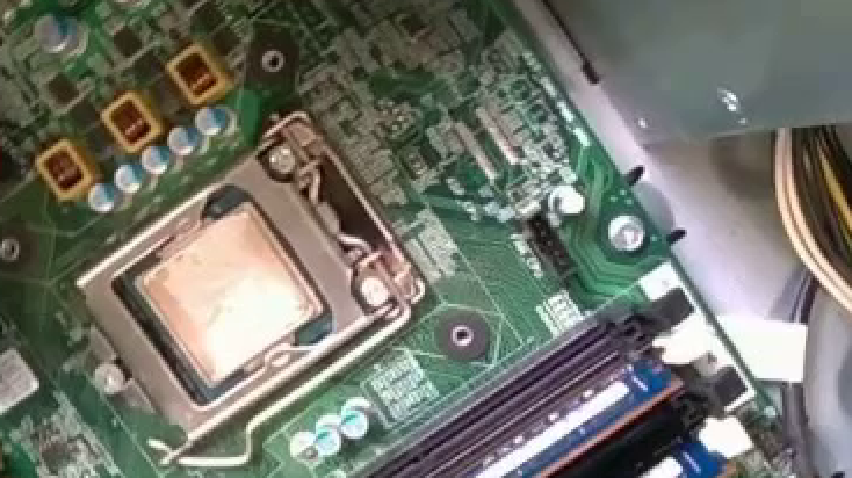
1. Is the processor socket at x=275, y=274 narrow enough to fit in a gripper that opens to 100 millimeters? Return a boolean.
True
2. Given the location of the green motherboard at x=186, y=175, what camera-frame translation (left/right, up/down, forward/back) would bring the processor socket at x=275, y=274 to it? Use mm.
20 left, 22 up, 1 forward
